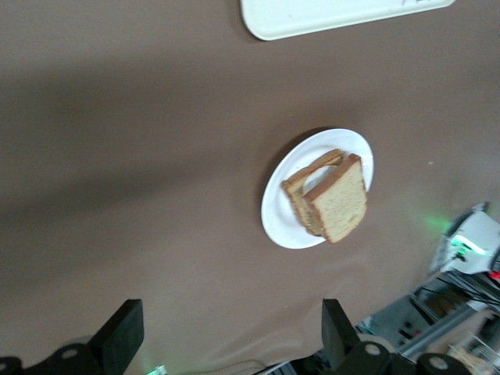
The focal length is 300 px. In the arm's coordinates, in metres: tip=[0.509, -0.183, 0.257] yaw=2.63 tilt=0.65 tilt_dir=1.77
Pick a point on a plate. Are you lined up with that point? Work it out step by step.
Plate: at (283, 228)
Going straight down, the gripper lands at: (145, 139)
Gap right in the image ≈ 0.190 m
Gap up in the image ≈ -0.196 m
Image right, in the arm's axes = (cos(yaw), sin(yaw)) = (cos(2.63), sin(2.63)) = (-0.872, 0.490)
Image up, in the arm's axes = (-sin(yaw), cos(yaw)) = (-0.490, -0.872)
Move = gap right * image right + gap up * image up = 0.190 * (-0.872, 0.490) + (-0.196) * (-0.490, -0.872) = (-0.070, 0.264) m
Goal = tip + move = (0.509, -0.183) + (-0.070, 0.264) = (0.439, 0.081) m
Distance to move = sqrt((-0.070)^2 + 0.264^2) = 0.273 m
Lined up (within 0.02 m)? 0.273 >= 0.02, so no
